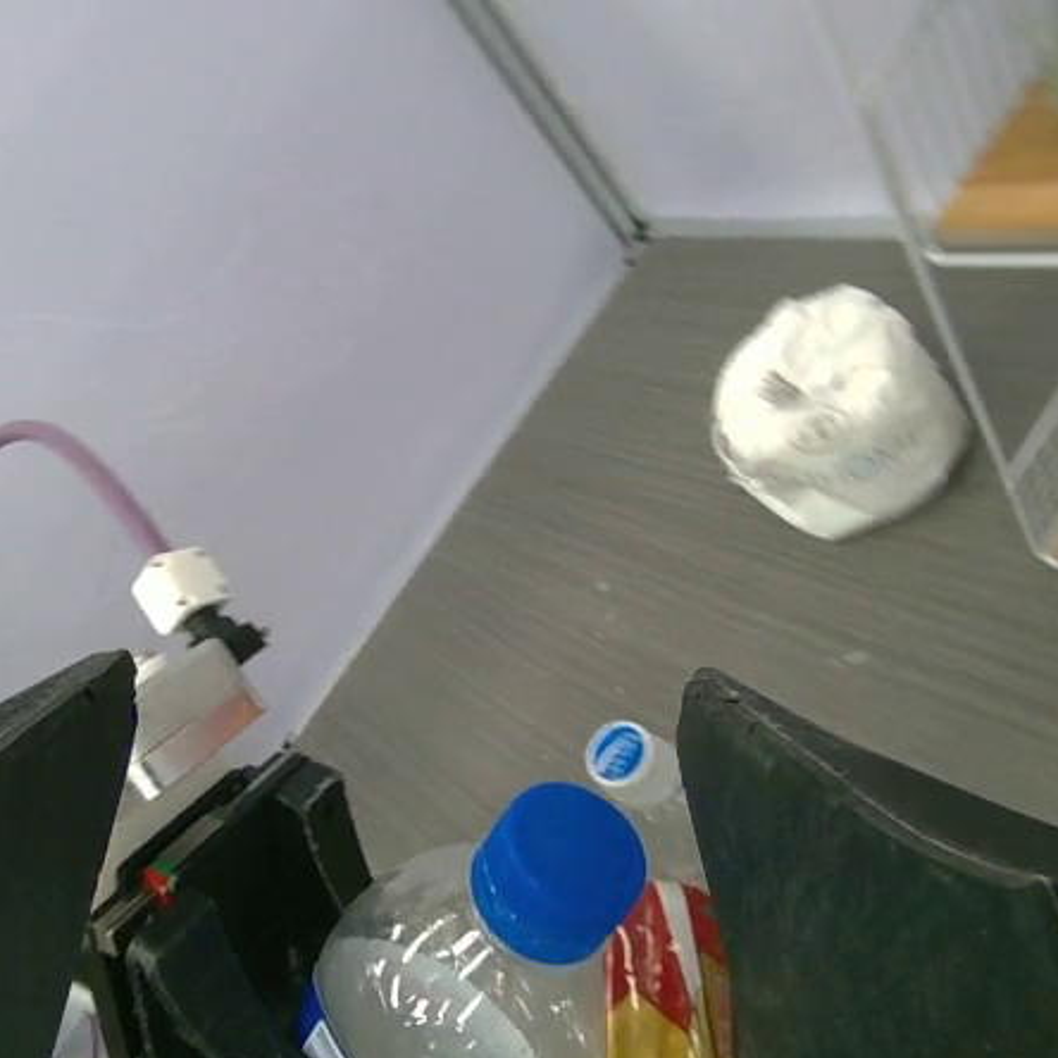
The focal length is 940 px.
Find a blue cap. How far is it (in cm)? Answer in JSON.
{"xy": [561, 868], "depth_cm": 17.1}
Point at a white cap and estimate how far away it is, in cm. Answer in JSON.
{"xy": [635, 768], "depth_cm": 37.5}
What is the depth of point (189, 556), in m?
0.256
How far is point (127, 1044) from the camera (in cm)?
24.6
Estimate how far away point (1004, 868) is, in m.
0.070
